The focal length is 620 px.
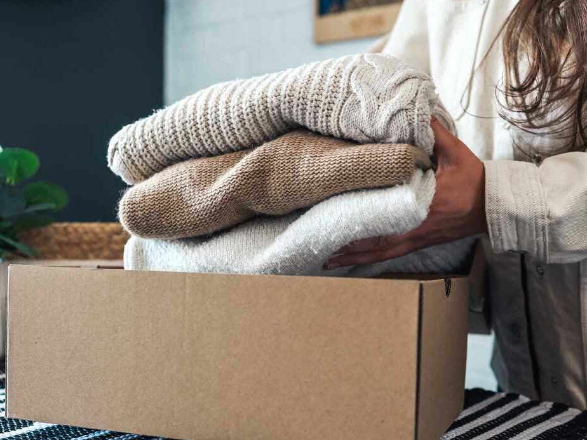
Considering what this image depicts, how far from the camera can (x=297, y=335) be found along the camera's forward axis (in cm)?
40

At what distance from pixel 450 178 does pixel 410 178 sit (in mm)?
96

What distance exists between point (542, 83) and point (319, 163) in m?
0.28

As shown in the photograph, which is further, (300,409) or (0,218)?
(0,218)

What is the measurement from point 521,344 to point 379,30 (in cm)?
123

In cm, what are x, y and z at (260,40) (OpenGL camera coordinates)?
(-10, 57, -199)

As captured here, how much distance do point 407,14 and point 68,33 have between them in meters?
1.40

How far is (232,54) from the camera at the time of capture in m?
2.05

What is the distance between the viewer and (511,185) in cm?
54

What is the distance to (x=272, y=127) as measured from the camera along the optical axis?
1.60 ft

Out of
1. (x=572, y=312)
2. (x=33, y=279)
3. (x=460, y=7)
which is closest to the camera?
(x=33, y=279)

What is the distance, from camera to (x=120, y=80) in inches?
84.2

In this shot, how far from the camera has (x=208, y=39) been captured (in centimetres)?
212

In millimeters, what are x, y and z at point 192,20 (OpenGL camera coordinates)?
(-351, 697, -2175)

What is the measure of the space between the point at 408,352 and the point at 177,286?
16 centimetres

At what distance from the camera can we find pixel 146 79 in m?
2.22

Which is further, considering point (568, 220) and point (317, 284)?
point (568, 220)

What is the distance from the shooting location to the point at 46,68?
1.90 meters

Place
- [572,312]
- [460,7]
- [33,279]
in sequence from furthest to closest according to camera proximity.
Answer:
[460,7] → [572,312] → [33,279]

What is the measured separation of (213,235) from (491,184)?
24 centimetres

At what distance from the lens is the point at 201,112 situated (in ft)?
1.62

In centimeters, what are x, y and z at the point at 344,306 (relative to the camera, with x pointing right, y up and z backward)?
(3, -6, -40)
